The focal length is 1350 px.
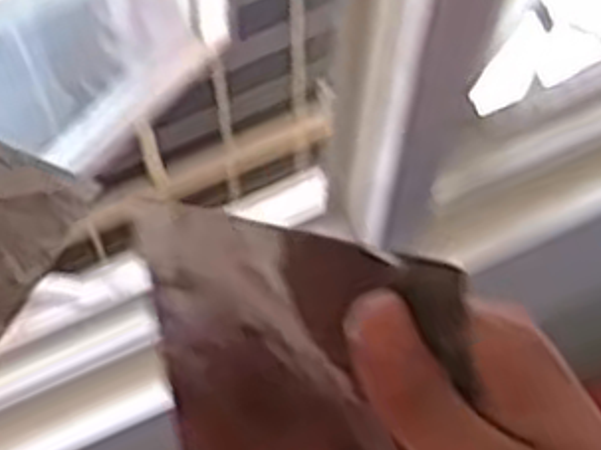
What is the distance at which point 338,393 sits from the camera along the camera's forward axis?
39.8cm

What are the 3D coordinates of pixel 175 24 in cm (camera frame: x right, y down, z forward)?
(-11.8, -18.7, 128.2)

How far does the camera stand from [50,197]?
0.34 m

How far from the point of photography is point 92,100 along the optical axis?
1.19m

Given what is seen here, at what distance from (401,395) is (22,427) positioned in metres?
0.94

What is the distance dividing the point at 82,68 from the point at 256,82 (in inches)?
18.46

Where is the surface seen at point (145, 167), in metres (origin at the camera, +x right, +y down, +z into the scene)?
(-0.182, -0.067, 1.588)

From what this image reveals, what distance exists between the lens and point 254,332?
395 millimetres

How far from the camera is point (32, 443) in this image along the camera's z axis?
4.093 ft

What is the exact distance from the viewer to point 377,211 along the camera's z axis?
3.704 feet

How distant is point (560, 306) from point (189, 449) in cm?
160.7

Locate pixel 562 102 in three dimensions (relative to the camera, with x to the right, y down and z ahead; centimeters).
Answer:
(24.6, -11.5, 131.6)

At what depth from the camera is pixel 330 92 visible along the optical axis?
3.529ft

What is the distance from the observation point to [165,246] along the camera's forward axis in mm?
389

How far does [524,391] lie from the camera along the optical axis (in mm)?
378
